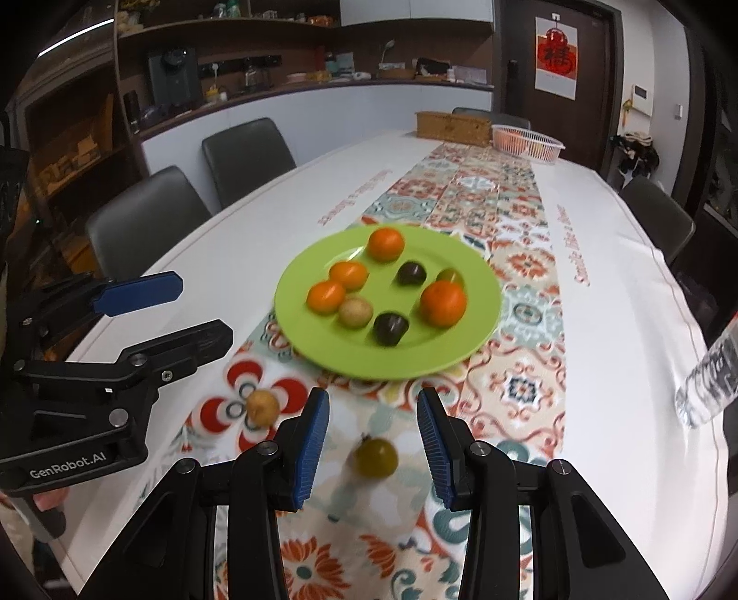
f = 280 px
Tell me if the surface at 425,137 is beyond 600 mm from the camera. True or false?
True.
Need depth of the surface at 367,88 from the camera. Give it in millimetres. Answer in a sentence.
The depth of the surface at 367,88 is 1495 mm.
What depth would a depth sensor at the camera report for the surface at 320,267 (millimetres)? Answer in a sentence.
The distance from the camera to the surface at 320,267 comes out to 304 mm.
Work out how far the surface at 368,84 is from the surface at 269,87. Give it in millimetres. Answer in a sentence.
The 3D distance between the surface at 368,84 and the surface at 269,87 comes to 694 mm.
